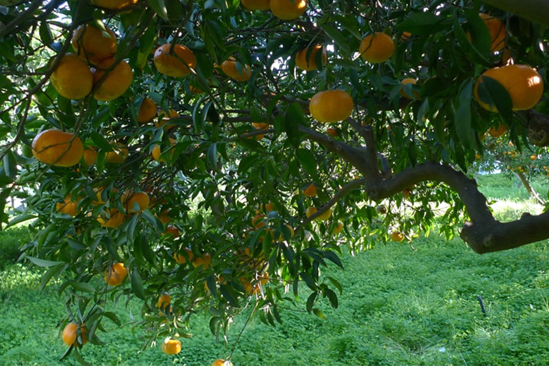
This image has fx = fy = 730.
What is the depth value of the surface at column 87, row 39?
0.842 m
How far into the scene is the orange fruit at column 514, row 85, counting from the camera?
0.787 m
depth of the surface at column 113, row 83
0.857 m
what depth is the surface at column 102, row 51 at
0.859 m
